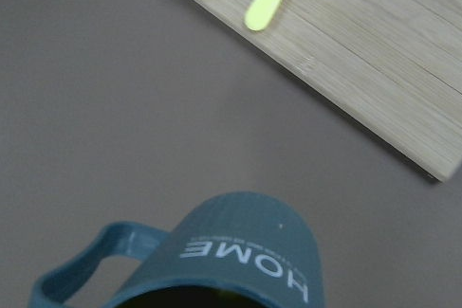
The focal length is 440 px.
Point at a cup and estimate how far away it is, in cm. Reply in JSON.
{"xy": [239, 278], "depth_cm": 13.0}
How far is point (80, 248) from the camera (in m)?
0.386
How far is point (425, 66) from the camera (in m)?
0.357
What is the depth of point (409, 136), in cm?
34.8
